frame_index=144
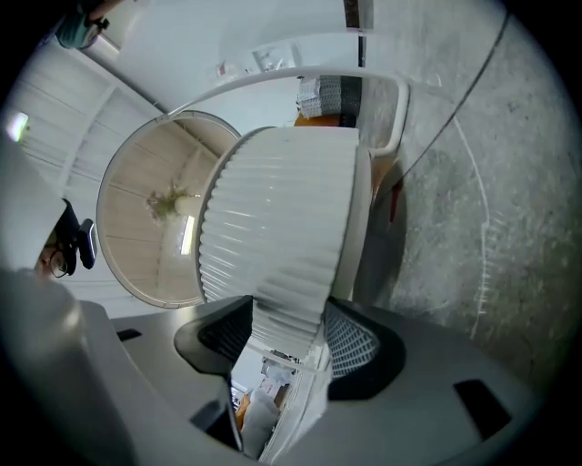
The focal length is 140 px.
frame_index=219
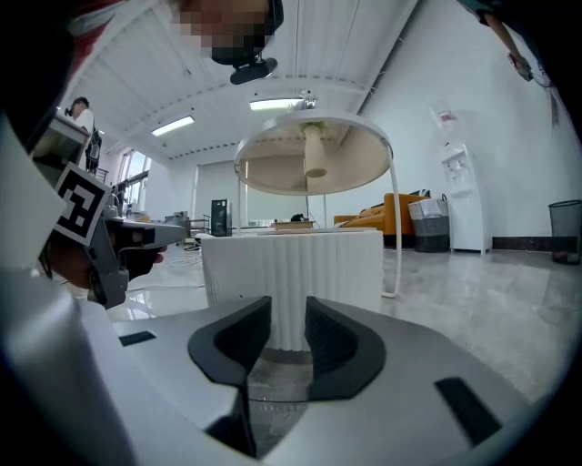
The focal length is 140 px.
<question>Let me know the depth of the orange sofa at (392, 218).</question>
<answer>Around 111 centimetres.</answer>
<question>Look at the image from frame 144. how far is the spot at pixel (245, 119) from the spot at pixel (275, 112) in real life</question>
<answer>Approximately 52 centimetres.</answer>
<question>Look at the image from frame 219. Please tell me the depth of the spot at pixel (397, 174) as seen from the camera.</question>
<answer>It's about 160 centimetres away.</answer>
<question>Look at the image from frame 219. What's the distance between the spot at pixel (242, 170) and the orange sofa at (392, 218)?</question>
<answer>It comes to 129 centimetres.</answer>
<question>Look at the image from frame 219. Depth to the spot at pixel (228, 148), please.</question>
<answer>Roughly 353 centimetres from the viewpoint.</answer>
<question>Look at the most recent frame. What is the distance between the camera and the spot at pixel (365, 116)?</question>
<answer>Somewhere near 206 centimetres.</answer>
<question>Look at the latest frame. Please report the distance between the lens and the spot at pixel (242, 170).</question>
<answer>The depth is 47 centimetres.</answer>
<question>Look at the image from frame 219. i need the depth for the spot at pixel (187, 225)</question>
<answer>The spot at pixel (187, 225) sits about 331 centimetres away.</answer>
